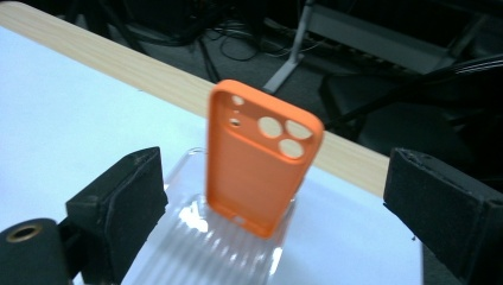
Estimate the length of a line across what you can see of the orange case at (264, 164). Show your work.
Actual span: about 7.5 cm
Endpoints: (208, 136), (300, 182)
Span in pixels = sqrt((300 - 208)^2 + (182 - 136)^2) = 103 px
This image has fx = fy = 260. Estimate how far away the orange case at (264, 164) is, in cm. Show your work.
Distance from the camera = focal length * actual span / span in pixels = 260 * 7.5 / 103 = 18.9 cm
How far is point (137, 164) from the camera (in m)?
0.075
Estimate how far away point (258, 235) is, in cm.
25.5
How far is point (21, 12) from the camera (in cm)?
49.0
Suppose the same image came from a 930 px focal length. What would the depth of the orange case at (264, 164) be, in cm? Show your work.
Distance from the camera = focal length * actual span / span in pixels = 930 * 7.5 / 103 = 67.7 cm
